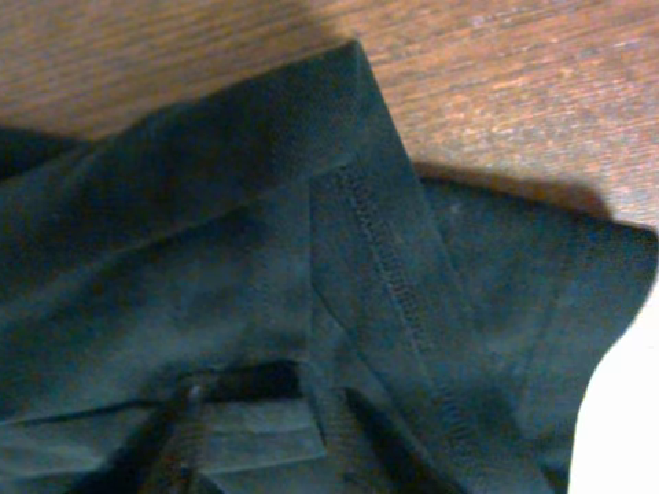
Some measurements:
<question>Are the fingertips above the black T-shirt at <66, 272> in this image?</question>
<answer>No.</answer>
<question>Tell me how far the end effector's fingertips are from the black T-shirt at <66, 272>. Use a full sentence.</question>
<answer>The black T-shirt at <66, 272> sits 92mm from the gripper's fingertips.</answer>
